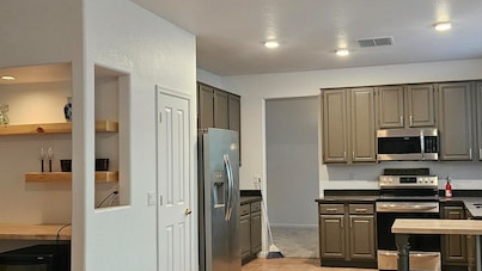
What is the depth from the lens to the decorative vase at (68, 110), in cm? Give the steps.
Edge pixels: (68, 96), (68, 121)
Actual span parallel to the image plane ≈ 19.8 cm
Apparent span = 121 - 96 = 25 px
Focal length ≈ 540 px
Depth = focal length · actual span / apparent span = 540 · 19.8 / 25 = 427.7 cm
